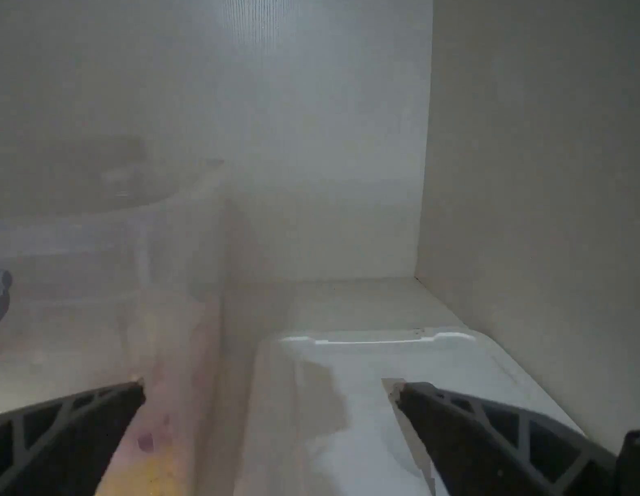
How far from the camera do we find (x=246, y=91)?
633mm

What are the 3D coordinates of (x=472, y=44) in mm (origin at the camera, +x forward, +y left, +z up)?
(528, -206, 273)

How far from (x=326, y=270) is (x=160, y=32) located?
48.7cm

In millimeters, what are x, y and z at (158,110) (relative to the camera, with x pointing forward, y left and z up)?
(620, 259, 228)

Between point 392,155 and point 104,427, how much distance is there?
2.201 feet

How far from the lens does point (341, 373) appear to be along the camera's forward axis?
41.7 centimetres

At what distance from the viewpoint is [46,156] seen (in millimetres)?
610

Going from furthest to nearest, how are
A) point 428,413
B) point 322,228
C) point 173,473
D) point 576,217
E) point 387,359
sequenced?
point 322,228 > point 387,359 > point 576,217 > point 173,473 > point 428,413

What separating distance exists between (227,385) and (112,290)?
10.76 inches

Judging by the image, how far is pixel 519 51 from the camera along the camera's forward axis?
430 millimetres

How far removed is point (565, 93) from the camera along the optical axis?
365mm

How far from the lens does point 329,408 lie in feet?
1.182

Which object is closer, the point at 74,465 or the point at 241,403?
the point at 74,465

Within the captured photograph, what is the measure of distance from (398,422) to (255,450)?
130mm

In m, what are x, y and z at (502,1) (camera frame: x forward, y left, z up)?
(0.450, -0.217, 0.292)

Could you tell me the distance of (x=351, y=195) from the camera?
706 millimetres

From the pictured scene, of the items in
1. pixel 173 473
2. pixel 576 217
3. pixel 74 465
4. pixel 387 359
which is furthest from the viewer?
pixel 387 359

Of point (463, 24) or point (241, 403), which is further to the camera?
point (463, 24)

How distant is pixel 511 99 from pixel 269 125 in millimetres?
363

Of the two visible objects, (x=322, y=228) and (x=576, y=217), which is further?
(x=322, y=228)

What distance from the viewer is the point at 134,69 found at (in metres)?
0.596

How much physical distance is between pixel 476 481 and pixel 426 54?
700mm

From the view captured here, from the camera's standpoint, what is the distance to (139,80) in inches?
23.73
